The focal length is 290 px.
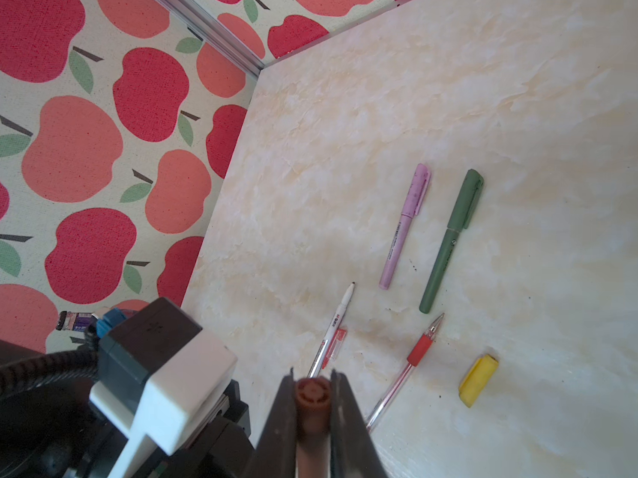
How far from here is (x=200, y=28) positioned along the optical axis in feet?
2.088

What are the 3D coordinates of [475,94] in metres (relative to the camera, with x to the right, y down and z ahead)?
(0.171, -0.149, 0.312)

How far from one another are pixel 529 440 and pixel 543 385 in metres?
0.038

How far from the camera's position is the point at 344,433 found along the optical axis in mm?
67

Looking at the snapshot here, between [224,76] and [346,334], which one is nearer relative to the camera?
[346,334]

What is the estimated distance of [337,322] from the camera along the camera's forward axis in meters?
0.355

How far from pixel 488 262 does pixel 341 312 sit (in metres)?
0.167

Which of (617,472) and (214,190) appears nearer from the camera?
(617,472)

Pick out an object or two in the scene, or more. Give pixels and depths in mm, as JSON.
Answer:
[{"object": "uncapped white pen", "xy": [330, 331], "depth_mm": 357}, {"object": "loose yellow cap", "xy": [477, 380], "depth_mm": 241}, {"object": "capped dark green pen", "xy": [450, 241], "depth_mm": 282}, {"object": "capped lilac pen", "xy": [407, 225], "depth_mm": 321}, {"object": "uncapped red pen", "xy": [413, 359], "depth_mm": 282}]

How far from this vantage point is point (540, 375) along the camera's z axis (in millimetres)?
224

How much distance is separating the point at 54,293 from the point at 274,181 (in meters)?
0.466

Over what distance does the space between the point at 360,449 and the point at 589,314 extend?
0.240 meters

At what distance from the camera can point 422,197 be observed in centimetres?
32.0

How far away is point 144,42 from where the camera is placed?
1.899 ft

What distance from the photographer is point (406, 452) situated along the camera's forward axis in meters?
0.273

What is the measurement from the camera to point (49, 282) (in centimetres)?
53.1

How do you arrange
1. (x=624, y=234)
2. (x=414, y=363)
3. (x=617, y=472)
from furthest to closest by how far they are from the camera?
(x=414, y=363) > (x=624, y=234) > (x=617, y=472)

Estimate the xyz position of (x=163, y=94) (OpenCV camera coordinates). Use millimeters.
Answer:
(-347, -301, 616)
